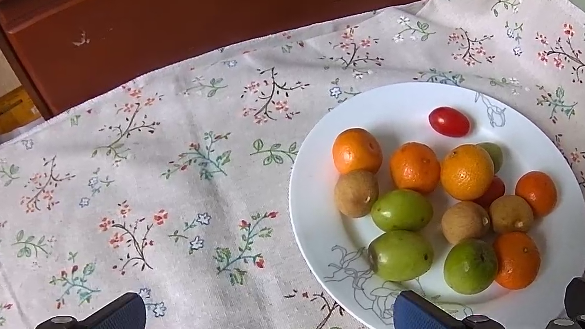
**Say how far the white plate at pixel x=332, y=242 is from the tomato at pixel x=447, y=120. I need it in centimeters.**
12.4 centimetres

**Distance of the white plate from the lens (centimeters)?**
22.3 centimetres

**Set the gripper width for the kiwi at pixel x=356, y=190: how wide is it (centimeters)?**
2.6 centimetres

